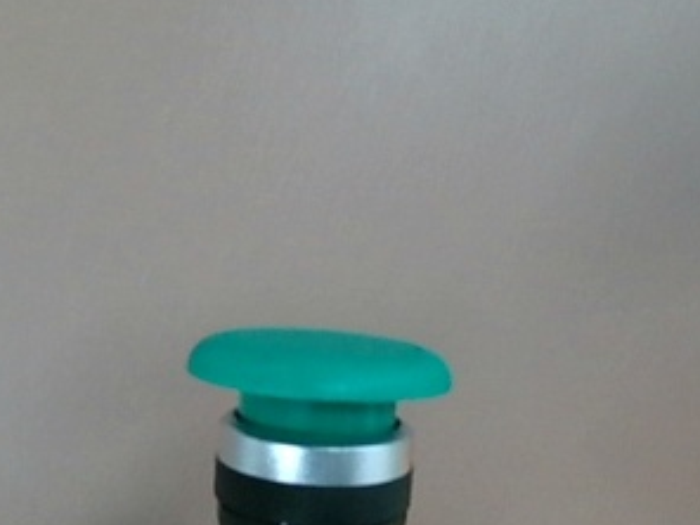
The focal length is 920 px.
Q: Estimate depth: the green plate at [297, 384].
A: I can't see the green plate here.
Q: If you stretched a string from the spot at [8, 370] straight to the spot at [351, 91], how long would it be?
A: Around 16.8 cm.
